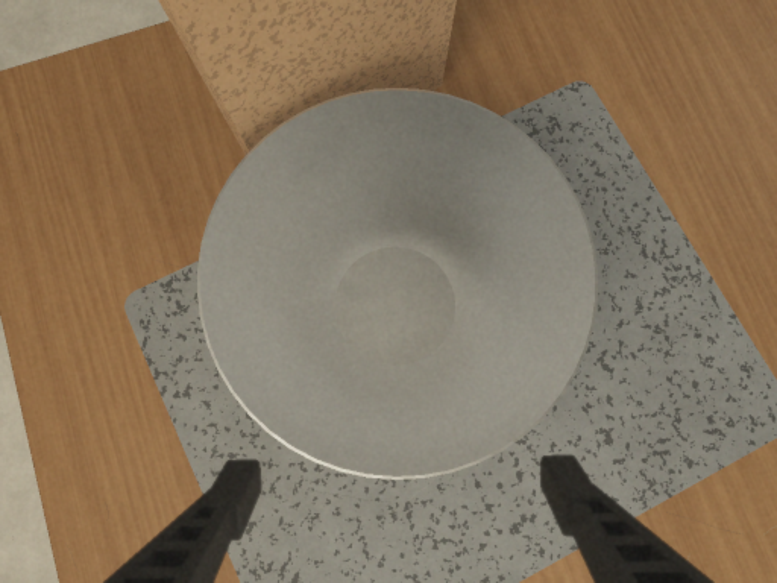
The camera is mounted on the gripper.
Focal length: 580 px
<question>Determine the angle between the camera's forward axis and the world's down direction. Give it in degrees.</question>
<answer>11°</answer>
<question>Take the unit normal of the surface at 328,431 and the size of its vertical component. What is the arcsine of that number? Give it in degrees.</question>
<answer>28°</answer>
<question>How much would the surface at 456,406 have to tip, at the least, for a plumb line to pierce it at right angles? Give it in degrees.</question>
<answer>59°</answer>
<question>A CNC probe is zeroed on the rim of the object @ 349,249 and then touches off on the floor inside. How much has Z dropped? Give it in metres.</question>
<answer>0.119 metres</answer>
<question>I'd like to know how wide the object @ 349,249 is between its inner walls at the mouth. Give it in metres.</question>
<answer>0.234 metres</answer>
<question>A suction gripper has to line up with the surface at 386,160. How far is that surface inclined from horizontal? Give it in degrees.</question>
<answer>60°</answer>
